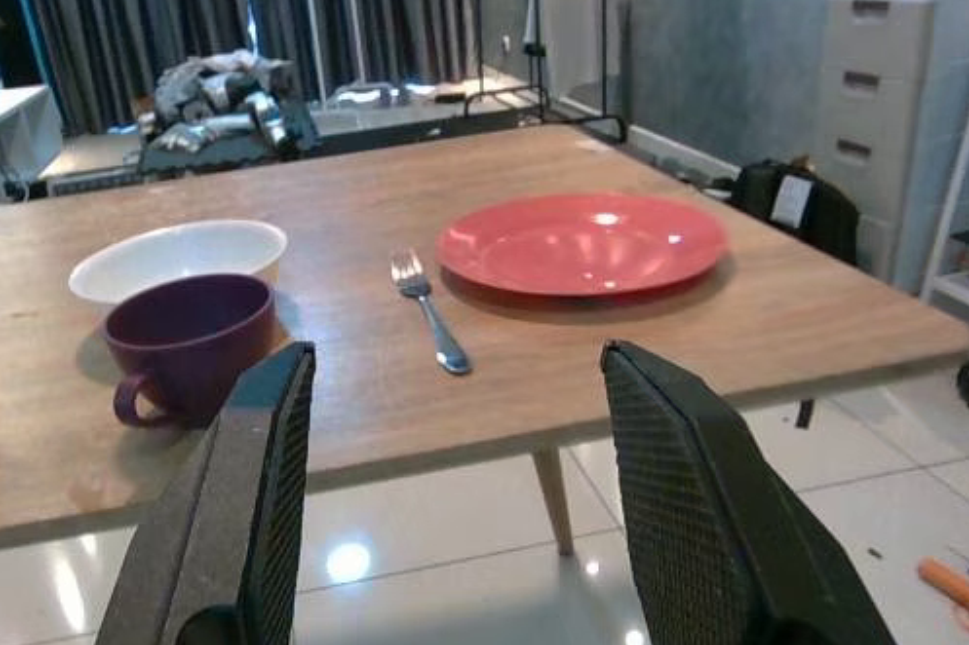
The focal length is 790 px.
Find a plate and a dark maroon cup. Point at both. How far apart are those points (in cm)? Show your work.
Plate: pixel (560, 244), depth ≈ 63.0 cm
Dark maroon cup: pixel (205, 351), depth ≈ 40.7 cm
Gap in the image plane ≈ 24.3 cm
Depth gap = 63.0 - 40.7 = 22.3 cm
Straight-line distance = √(gap in the image plane² + depth gap²) = √(24.3² + 22.3²) = 33.0 cm
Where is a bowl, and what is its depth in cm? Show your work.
Pixel: (209, 246)
Edges: (71, 274), (286, 245)
Apparent size = √((286 - 71)² + (274 - 245)²) = 217 px
True size ≈ 17.0 cm
Depth = focal length × true size / apparent size = 790 × 17.0 / 217 = 61.9 cm
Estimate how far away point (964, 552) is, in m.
1.118
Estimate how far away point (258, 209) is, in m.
0.849
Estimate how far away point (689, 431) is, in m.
0.081
